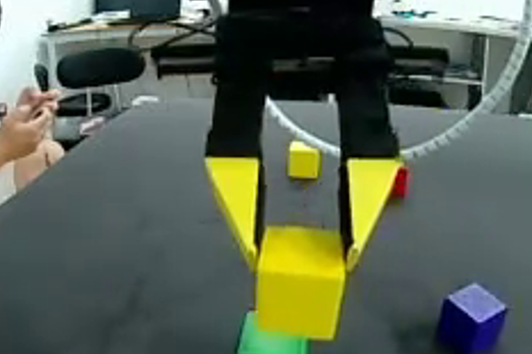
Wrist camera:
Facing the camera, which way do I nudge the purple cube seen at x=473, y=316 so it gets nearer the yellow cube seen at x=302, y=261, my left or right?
right
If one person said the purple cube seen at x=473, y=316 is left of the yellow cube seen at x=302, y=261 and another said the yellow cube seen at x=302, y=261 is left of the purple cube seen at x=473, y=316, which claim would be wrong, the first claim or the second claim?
the first claim
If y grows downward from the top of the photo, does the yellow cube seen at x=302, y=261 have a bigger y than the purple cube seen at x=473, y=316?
no
